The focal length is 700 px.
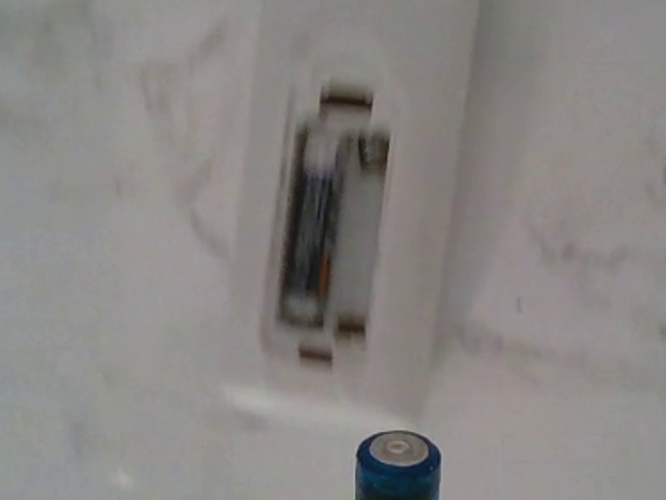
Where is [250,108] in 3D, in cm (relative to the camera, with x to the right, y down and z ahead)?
(-1.9, -3.2, 16.6)

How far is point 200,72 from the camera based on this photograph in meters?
0.185

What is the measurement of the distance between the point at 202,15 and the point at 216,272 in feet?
0.214

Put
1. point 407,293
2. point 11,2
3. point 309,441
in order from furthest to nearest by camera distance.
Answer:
point 11,2, point 309,441, point 407,293

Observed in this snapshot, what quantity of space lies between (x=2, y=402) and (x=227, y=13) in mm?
124

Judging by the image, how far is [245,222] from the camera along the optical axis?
16.6 centimetres

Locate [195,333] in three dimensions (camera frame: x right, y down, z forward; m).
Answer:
(-0.036, 0.022, 0.187)

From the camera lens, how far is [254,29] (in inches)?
7.13

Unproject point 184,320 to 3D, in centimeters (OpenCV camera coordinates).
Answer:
(-3.9, 1.9, 18.8)

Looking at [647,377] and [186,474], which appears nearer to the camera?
[647,377]

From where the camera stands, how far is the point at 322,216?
0.157m

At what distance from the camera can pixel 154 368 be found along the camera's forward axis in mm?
190

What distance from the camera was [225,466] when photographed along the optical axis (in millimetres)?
185

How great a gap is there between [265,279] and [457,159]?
5.4cm

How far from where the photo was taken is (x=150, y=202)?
18.9cm

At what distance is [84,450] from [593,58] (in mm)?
166

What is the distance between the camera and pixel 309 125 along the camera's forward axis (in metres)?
0.157

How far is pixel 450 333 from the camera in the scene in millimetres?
169

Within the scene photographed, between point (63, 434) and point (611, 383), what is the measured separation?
5.78 inches

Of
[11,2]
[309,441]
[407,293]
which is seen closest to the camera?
[407,293]

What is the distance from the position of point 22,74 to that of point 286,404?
0.118 m

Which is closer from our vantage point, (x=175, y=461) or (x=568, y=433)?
(x=568, y=433)

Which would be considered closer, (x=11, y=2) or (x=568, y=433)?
(x=568, y=433)
